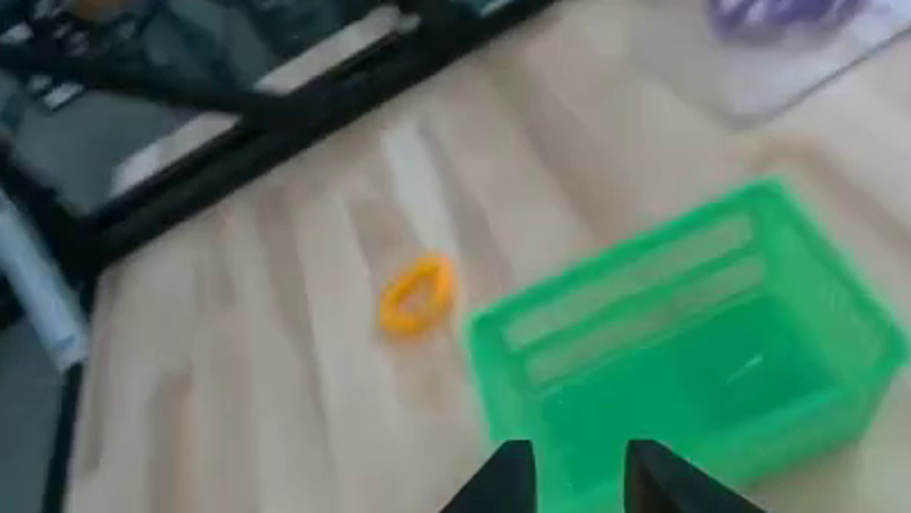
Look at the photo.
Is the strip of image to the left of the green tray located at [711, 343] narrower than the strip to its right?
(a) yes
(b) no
(b)
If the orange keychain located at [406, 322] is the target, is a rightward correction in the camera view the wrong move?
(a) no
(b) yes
(b)
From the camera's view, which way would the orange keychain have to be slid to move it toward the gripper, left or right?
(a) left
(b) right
(b)
